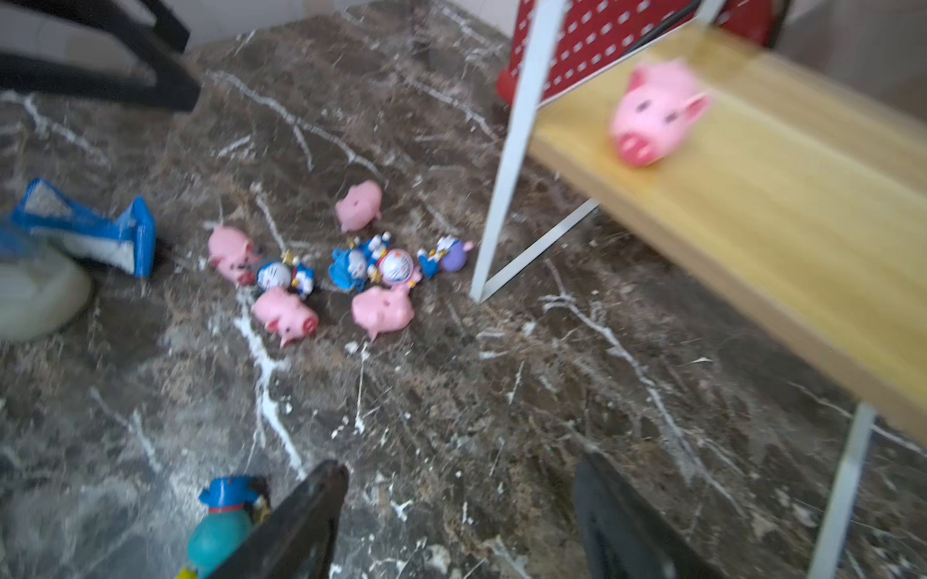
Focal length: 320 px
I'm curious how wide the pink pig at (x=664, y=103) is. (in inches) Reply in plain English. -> To grasp the pink pig at (x=664, y=103), the gripper must open about 1.2 inches.
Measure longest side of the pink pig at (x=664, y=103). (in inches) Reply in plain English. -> The object referred to as the pink pig at (x=664, y=103) is roughly 1.8 inches long.
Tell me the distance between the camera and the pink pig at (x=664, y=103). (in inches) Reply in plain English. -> The distance between the lens and the pink pig at (x=664, y=103) is 5.0 inches.
